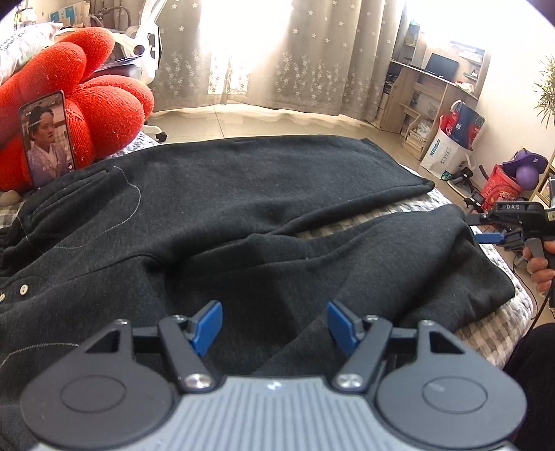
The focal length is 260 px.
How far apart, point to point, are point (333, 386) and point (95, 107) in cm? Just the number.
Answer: 46.1
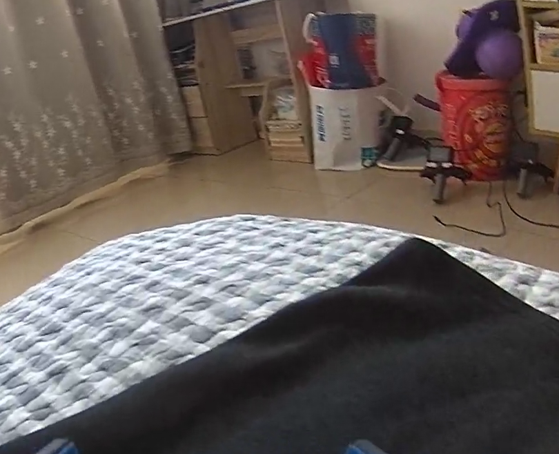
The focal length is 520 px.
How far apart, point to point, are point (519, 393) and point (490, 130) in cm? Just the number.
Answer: 152.2
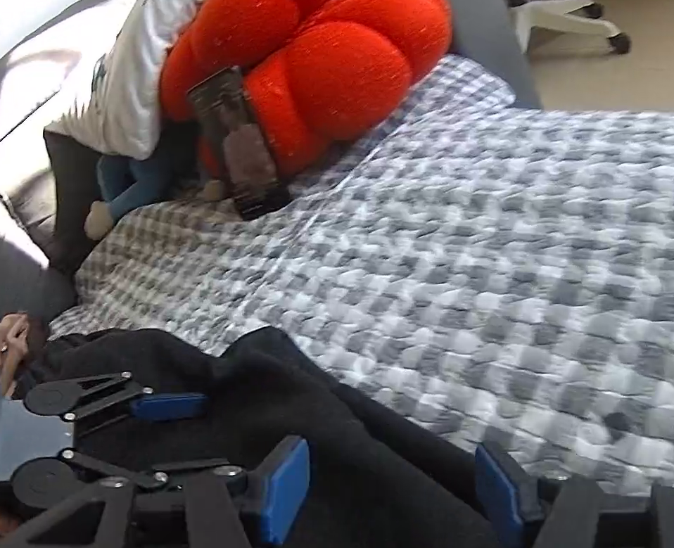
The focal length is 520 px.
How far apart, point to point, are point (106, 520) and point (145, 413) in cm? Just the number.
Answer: 29.8
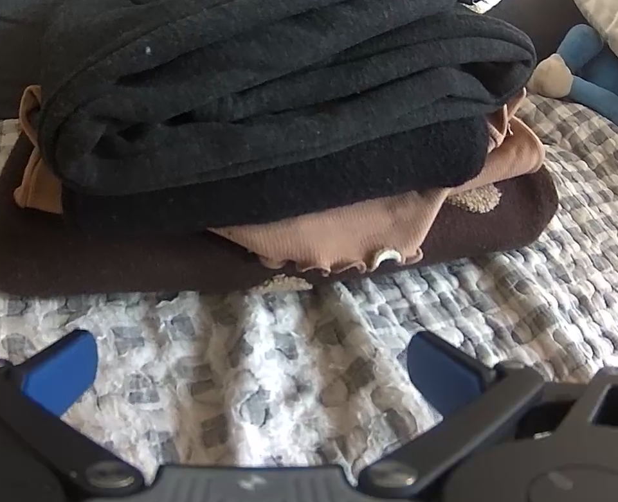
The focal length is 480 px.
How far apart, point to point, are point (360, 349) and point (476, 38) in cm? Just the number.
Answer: 17.7
